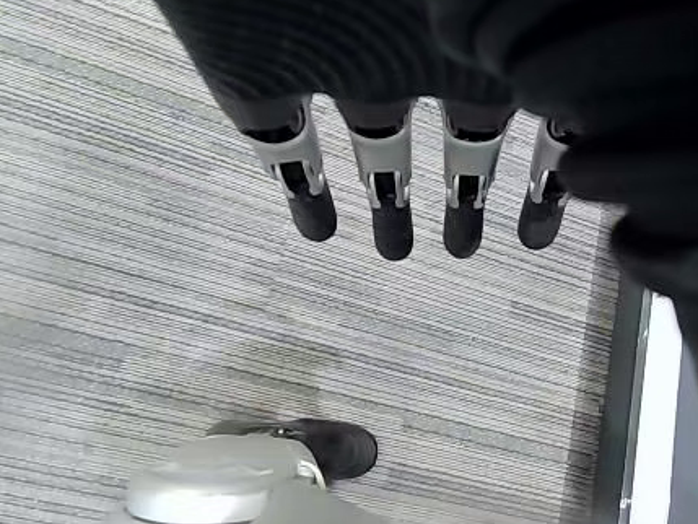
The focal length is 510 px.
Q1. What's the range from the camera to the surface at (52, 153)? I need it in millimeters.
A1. The surface at (52, 153) sits about 555 mm away.

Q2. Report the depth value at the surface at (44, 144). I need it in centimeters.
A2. 55.7 cm or so.

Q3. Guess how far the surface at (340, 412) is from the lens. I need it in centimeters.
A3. Estimated at 51.8 cm.

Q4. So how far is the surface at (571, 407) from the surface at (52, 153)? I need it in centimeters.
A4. roughly 59.5 cm

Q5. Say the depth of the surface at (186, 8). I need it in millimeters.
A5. It's 76 mm away.

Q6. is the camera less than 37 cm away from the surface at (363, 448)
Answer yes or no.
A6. no

